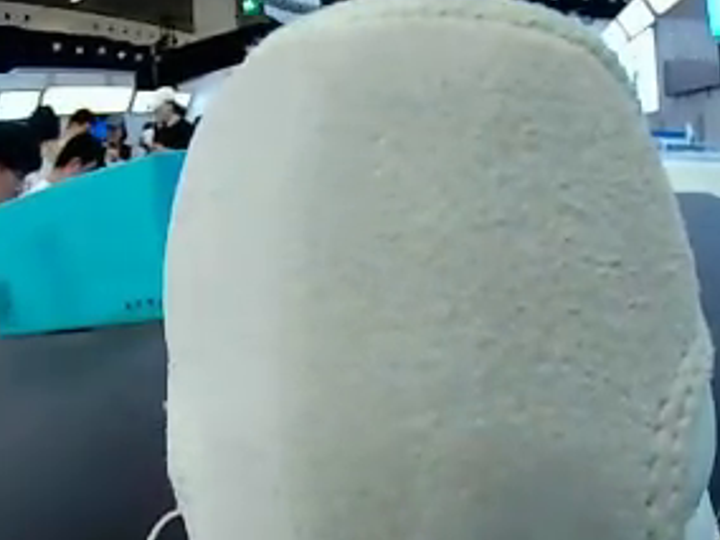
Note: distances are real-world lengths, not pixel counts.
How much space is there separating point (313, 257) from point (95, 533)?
7.18 inches

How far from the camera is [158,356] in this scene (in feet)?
1.173

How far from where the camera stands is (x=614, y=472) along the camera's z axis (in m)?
0.042

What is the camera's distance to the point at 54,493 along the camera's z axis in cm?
19.8

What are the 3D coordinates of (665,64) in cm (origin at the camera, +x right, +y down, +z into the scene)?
(329.2, -246.7, 506.8)

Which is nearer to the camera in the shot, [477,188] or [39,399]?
[477,188]

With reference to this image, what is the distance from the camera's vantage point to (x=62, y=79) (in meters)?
6.219

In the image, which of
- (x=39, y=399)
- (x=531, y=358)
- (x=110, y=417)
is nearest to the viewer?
(x=531, y=358)

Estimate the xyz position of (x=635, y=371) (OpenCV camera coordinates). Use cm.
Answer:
(2.6, 0.9, 4.5)

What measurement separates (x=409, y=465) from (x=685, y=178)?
5.895ft

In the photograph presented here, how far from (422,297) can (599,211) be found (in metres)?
0.019

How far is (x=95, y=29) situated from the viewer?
21.111ft

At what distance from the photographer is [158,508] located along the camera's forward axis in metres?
0.182

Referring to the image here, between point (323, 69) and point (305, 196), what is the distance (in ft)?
0.042

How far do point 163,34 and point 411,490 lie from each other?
833.0cm

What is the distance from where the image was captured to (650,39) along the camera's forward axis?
5284 millimetres

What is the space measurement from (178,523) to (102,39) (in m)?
8.153

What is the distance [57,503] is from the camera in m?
0.191

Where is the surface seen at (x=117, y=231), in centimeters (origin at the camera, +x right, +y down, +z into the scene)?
(-21.1, -3.7, 43.1)

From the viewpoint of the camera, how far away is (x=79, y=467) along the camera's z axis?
8.62 inches

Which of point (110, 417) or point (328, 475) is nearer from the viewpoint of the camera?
point (328, 475)

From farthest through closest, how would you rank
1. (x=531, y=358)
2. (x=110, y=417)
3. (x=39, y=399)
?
(x=39, y=399), (x=110, y=417), (x=531, y=358)
